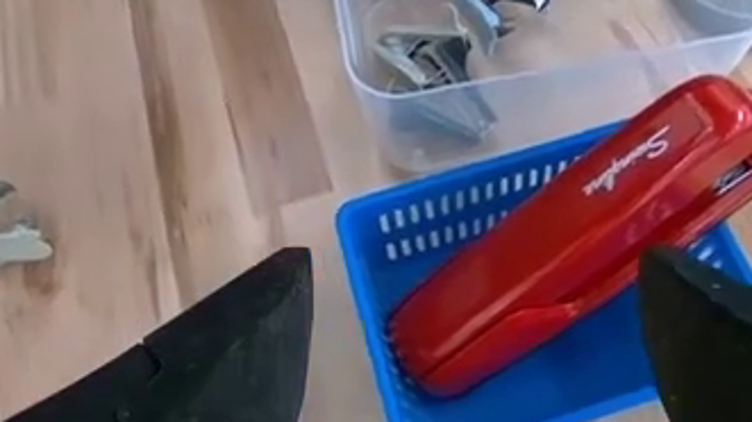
With pixel columns counted from the left edge, is the red stapler's column minus the centre column positive or negative?
positive
To push the blue basket at pixel 587,377 off the farther of the photo's left and right edges, which side of it do I poke, right or left?
right
